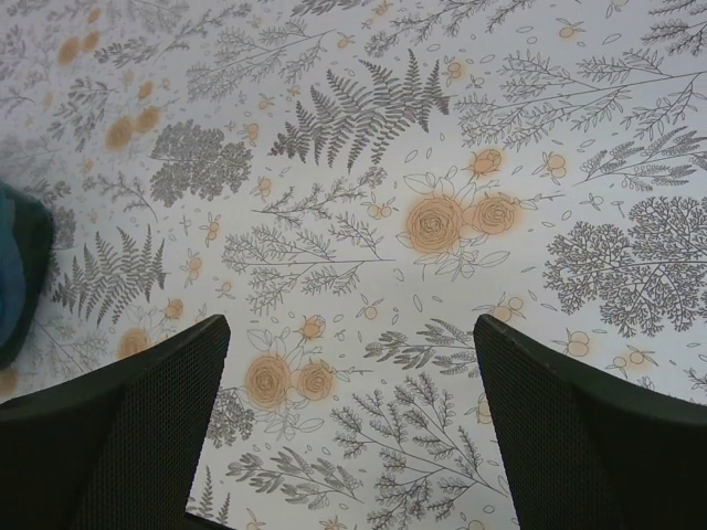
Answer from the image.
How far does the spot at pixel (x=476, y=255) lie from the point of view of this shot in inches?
approximately 11.4 inches
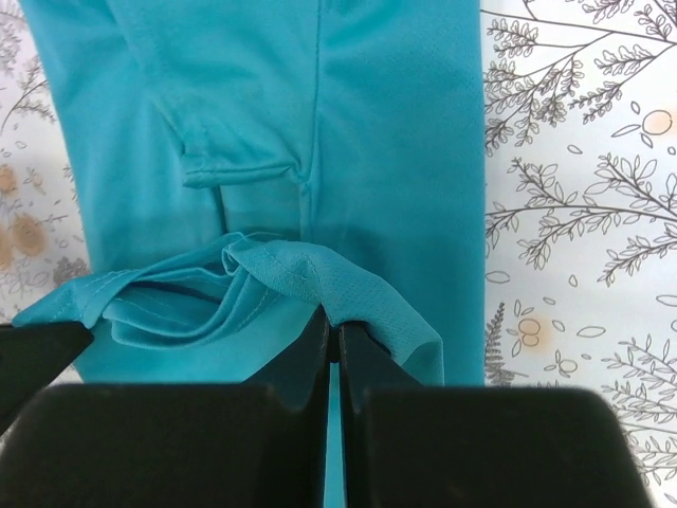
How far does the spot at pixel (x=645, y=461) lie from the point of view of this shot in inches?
approximately 7.2 inches
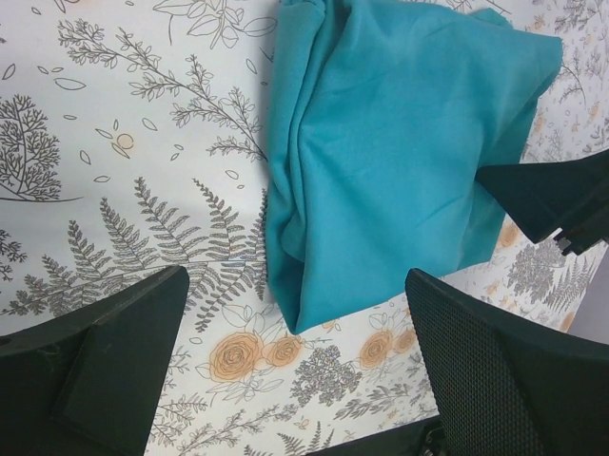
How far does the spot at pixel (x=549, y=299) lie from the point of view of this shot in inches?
approximately 21.2 inches
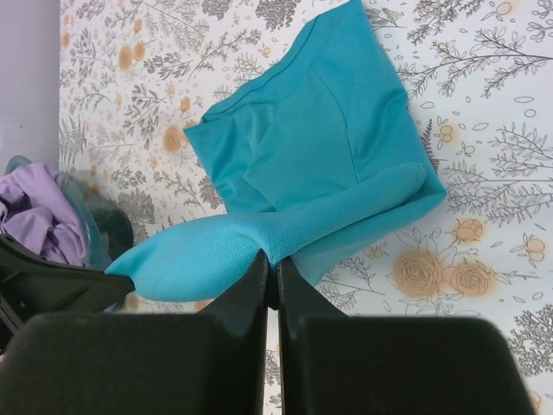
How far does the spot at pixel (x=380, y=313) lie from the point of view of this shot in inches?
approximately 12.6 inches
